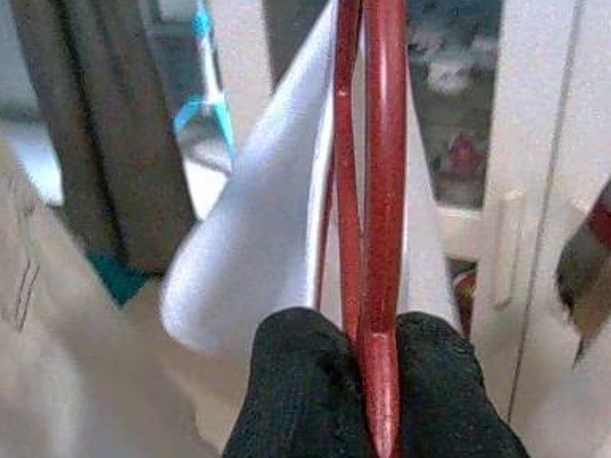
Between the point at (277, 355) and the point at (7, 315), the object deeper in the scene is the point at (7, 315).
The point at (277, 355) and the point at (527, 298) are twenty-four inches apart.
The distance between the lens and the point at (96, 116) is forty-five inches.
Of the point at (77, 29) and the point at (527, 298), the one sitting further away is the point at (77, 29).
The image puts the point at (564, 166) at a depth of twenty-four inches.
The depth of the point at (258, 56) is twenty-seven inches.
